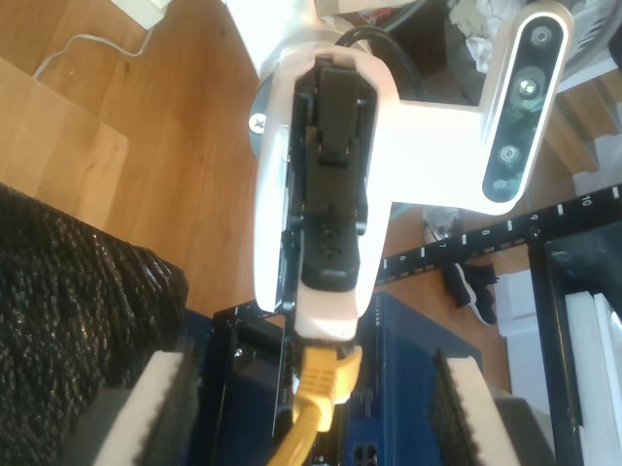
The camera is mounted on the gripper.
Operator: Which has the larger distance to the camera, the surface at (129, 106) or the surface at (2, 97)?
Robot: The surface at (129, 106) is more distant.
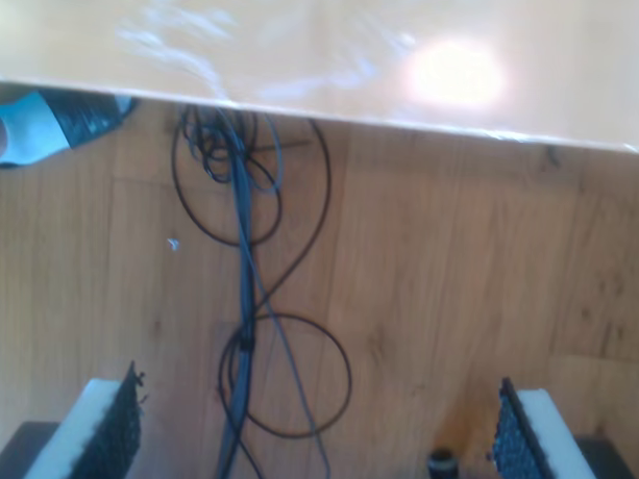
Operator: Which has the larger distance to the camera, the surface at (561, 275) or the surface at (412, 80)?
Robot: The surface at (561, 275) is more distant.
